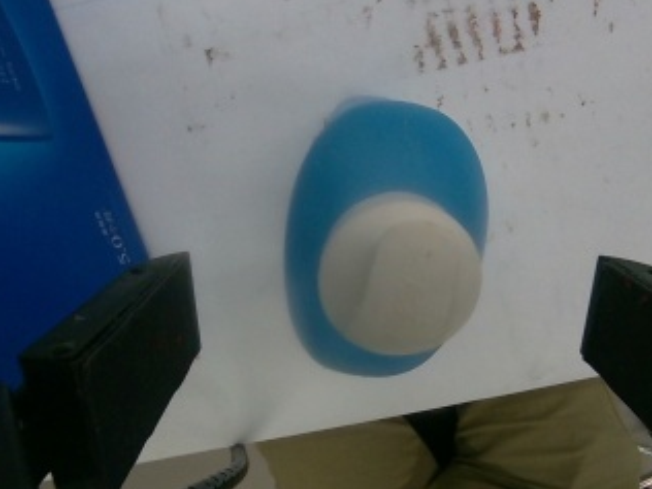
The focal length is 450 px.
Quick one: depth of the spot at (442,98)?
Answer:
About 26 cm
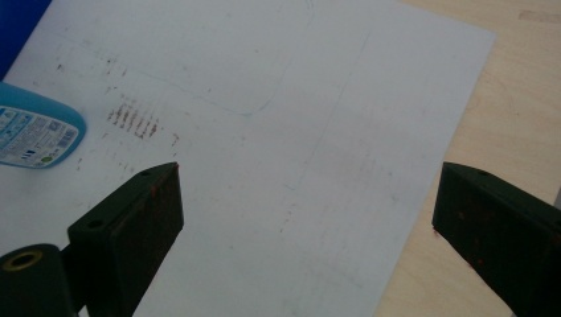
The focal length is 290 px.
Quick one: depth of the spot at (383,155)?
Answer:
About 31 cm
